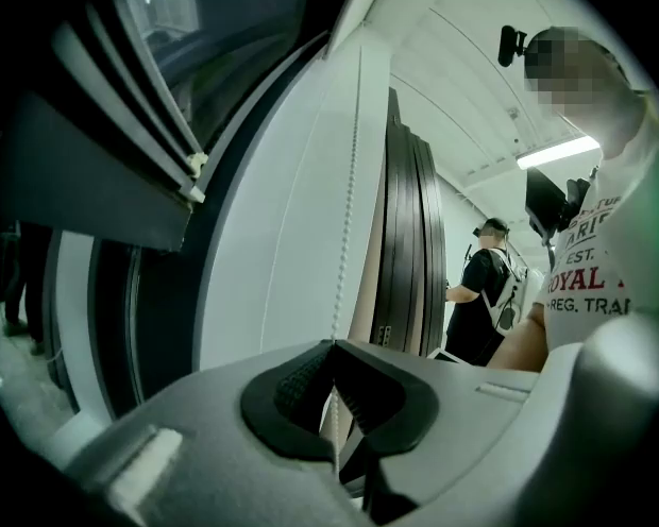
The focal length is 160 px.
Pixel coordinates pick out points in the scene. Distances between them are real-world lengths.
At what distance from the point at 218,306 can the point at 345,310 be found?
205 mm

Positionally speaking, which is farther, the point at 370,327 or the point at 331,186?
the point at 370,327

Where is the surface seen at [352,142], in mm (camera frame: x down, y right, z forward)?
(-249, 47, 285)

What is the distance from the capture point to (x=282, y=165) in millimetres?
246

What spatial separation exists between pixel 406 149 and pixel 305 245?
0.661m

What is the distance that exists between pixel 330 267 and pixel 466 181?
2.900 metres

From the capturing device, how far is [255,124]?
207 millimetres

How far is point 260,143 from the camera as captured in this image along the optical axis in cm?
23.6

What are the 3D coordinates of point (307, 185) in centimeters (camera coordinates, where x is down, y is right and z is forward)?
(-13.4, -3.7, 25.7)

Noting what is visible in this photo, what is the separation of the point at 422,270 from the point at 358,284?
0.383m

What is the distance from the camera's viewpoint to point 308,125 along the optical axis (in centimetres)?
26.2

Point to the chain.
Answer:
[350, 201]

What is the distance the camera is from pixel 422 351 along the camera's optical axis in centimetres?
51.4

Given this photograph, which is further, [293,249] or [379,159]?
[379,159]

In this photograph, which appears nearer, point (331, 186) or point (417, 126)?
point (331, 186)

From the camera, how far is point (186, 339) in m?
0.174

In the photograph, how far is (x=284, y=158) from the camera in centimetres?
24.7

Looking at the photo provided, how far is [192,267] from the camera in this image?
182 mm
